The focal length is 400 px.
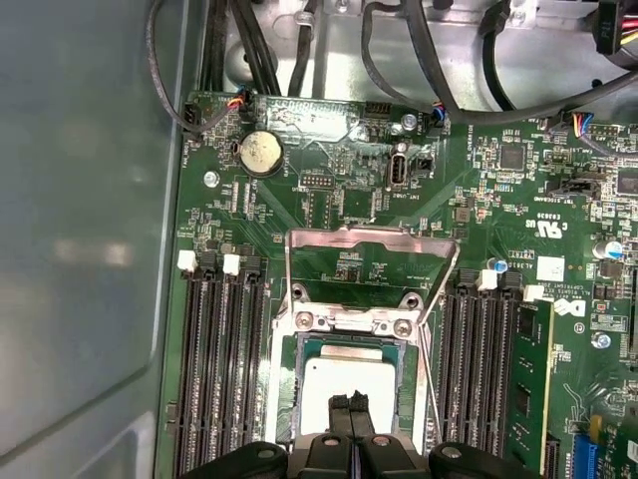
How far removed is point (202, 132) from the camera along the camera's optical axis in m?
0.18

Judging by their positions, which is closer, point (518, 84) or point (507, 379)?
point (507, 379)

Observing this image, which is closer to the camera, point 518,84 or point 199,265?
point 199,265

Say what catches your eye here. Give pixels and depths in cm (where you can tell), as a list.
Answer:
- cpu cover (370, 238)
- case wall (90, 230): 13.0 cm

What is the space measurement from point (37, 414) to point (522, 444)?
183mm

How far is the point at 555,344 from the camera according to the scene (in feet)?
0.62

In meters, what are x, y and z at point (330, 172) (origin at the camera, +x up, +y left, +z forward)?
(0.036, -0.006, 0.194)

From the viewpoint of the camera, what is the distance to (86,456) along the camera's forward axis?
13.6 cm

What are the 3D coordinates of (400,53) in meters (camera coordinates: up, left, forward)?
(0.102, -0.044, 0.208)

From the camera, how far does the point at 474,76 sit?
207 mm

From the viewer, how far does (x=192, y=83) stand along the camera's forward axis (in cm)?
20.1

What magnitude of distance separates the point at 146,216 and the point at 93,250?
4.0 centimetres

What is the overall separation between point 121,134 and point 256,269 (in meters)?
0.07

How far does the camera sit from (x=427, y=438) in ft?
0.62

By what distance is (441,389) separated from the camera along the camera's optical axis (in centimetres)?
18.8

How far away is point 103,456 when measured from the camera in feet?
0.51

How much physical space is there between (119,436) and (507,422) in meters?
0.17
